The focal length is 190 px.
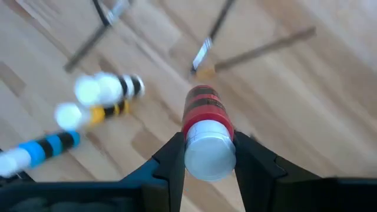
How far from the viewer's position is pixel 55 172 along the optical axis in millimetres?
325

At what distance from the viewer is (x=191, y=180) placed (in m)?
0.285

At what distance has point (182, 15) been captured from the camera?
0.826 ft

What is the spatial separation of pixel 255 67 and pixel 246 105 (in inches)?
2.02

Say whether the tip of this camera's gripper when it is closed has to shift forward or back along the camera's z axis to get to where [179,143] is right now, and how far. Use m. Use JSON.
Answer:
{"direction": "back", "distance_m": 0.024}

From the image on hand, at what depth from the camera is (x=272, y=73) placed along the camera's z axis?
24.4cm

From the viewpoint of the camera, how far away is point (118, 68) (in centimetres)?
27.8

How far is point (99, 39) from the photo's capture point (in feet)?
0.907

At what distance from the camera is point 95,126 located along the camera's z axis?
0.299 metres

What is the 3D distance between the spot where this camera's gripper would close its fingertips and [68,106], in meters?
0.159

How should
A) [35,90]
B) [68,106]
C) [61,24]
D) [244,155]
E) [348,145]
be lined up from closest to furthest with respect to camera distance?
[244,155] < [68,106] < [348,145] < [61,24] < [35,90]

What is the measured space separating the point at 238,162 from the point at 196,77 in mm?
188

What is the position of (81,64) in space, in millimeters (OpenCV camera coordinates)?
(-168, -64, 287)

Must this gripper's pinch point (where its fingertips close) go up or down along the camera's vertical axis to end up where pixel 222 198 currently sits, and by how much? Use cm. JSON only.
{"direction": "down", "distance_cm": 11.8}

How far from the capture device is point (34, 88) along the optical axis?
30.7 centimetres

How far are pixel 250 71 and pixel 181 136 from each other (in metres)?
0.185

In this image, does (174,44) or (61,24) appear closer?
(174,44)

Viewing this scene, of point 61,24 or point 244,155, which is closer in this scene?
point 244,155

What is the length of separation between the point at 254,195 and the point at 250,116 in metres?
0.195

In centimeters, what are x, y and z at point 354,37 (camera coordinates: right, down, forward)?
(19.3, -8.3, 22.3)

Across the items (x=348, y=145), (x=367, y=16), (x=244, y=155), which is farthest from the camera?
(x=348, y=145)

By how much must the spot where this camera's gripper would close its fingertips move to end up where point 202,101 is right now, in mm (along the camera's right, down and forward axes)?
(-3, -22, 15)

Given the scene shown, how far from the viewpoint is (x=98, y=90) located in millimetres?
181

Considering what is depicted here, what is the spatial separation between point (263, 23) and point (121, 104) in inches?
8.47

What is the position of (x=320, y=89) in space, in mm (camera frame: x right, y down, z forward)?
(163, -23, 237)

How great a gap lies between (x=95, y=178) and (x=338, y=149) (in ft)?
1.195

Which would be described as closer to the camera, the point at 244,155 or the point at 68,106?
the point at 244,155
